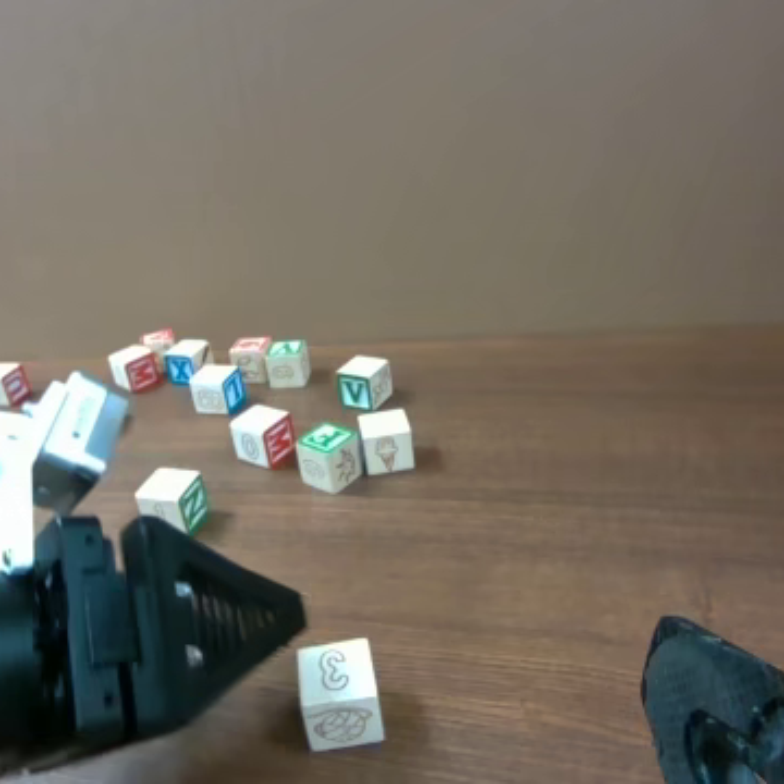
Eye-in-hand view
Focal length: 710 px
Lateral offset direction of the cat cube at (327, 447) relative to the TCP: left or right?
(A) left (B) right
(B) right

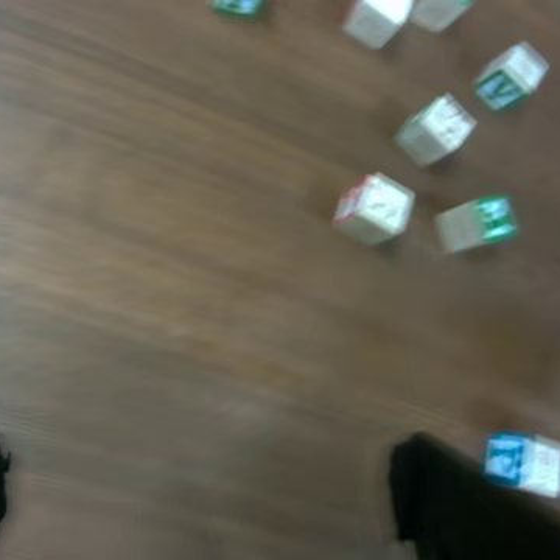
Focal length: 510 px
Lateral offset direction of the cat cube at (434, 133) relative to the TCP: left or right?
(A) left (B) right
(B) right

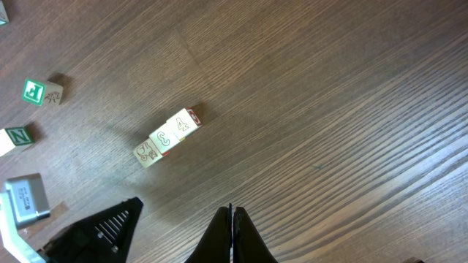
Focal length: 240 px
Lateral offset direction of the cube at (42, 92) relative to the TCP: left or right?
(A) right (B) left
(B) left

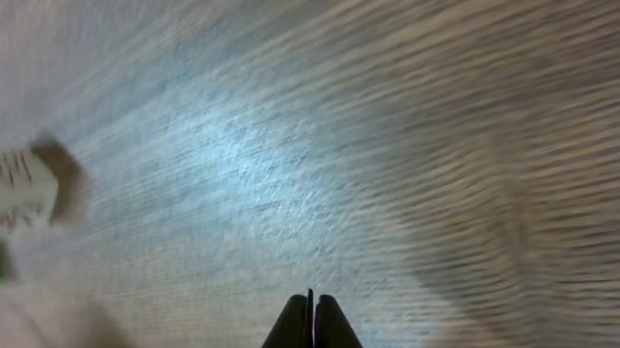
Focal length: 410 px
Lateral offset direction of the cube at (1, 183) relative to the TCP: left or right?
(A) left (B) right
(A) left

